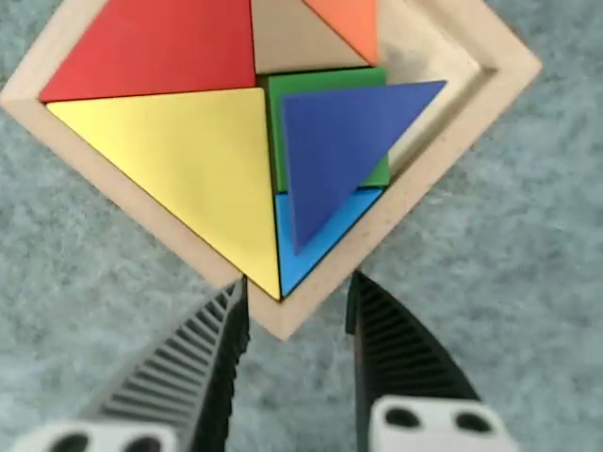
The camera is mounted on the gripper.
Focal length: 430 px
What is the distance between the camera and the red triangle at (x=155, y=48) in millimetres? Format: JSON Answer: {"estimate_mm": 119}
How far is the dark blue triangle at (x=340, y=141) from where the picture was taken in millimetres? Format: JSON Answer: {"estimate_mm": 119}
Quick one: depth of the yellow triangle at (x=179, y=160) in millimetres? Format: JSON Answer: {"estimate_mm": 126}
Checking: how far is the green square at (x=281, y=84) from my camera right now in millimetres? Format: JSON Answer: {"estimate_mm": 119}
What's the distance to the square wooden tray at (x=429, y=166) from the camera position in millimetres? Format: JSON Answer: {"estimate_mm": 125}
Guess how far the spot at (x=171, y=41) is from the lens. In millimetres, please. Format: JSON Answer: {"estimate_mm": 118}
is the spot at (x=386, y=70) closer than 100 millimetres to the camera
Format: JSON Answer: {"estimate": false}
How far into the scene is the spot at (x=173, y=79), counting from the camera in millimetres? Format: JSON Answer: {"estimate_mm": 121}
